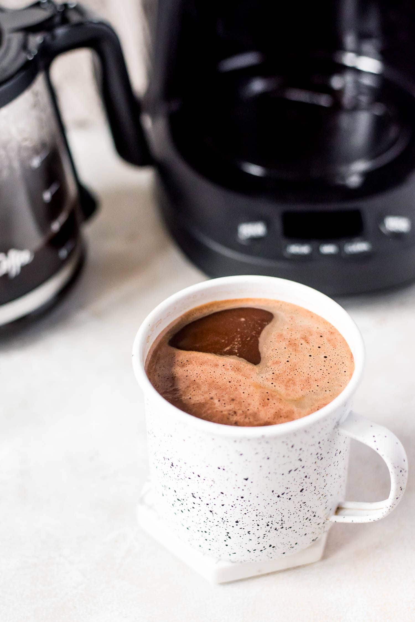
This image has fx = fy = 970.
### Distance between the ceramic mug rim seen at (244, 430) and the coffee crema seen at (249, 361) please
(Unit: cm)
About 5.2 cm

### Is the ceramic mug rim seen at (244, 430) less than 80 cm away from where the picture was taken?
Yep

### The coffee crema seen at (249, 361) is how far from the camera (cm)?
About 40.9 cm

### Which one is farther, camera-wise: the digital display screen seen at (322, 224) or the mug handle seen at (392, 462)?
The digital display screen

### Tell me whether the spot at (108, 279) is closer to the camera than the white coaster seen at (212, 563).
Nope

